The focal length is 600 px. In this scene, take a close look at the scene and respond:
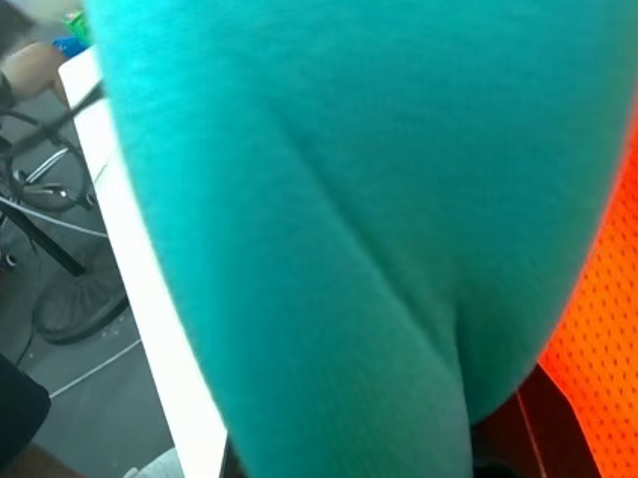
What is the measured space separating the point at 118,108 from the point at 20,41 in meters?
0.288

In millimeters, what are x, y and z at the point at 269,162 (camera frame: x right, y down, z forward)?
(-4, -7, 53)

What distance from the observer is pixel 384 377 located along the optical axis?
0.054 m

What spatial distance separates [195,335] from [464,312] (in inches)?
1.03

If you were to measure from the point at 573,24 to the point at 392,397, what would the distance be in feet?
0.128

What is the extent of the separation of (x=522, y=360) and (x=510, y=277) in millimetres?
10

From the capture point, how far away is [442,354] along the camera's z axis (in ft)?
0.183

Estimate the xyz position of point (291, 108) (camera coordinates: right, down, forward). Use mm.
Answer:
(-2, -12, 53)

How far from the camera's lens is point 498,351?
0.060 metres

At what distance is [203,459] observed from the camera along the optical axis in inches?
11.03

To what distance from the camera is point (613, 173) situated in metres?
0.061

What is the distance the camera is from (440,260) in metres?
0.056

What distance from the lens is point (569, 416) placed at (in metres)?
0.063

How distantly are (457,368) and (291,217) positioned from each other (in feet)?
0.072

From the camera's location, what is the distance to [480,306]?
5.8cm

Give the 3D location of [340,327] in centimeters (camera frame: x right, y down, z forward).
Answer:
(0.2, 0.8, 5.3)

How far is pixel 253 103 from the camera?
0.052 m
